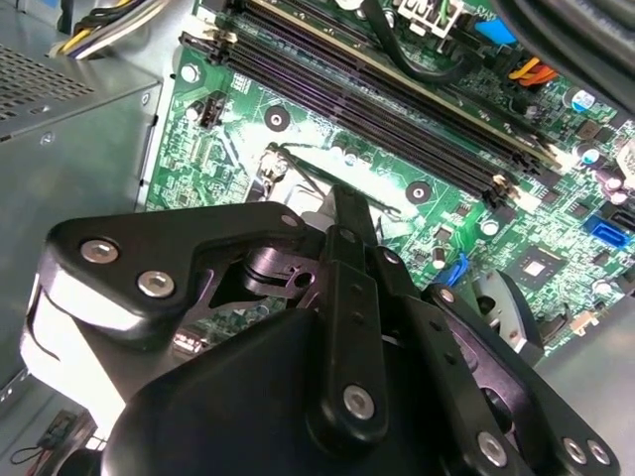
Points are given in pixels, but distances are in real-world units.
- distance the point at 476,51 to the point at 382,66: 2.1 in
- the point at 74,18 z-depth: 7.2 in
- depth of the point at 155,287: 2.8 in
